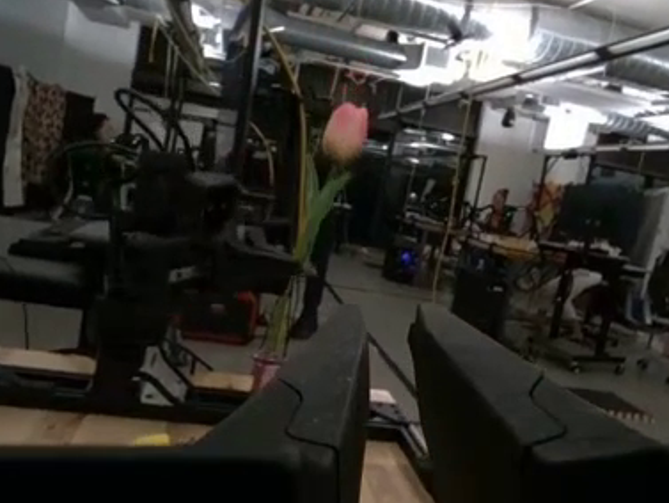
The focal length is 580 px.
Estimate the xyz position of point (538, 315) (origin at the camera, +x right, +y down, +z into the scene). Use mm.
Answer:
(1756, 547, 4970)

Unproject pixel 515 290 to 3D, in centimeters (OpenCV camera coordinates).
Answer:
(158.5, 33.9, 505.2)

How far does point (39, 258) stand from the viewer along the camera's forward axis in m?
1.106

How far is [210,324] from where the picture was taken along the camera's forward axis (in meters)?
3.458

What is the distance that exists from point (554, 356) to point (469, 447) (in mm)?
4797

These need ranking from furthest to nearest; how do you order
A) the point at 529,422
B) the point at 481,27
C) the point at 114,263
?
1. the point at 481,27
2. the point at 114,263
3. the point at 529,422

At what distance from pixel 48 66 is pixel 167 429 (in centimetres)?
552.9

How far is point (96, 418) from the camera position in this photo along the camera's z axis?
26.41 inches

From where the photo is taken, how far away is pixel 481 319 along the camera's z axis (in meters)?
4.869

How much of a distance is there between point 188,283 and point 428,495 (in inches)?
13.94

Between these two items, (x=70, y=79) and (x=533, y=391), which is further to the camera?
(x=70, y=79)

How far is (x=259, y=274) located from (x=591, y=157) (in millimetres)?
5645

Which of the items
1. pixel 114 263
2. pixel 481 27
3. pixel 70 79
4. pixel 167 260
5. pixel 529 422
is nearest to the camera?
pixel 529 422

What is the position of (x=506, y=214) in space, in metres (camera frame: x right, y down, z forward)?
(1.660, -0.361, 5.540)

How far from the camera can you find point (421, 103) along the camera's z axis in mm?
5667

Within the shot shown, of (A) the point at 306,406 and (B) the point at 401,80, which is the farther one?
(B) the point at 401,80

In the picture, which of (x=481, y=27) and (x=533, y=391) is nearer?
(x=533, y=391)

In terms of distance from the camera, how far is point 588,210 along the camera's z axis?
15.721ft

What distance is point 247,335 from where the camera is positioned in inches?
138.87

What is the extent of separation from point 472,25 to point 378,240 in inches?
90.85

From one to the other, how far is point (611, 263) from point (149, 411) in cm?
458.1

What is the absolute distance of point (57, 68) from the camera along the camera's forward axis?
5.302m

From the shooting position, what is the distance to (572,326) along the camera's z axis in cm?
483.8
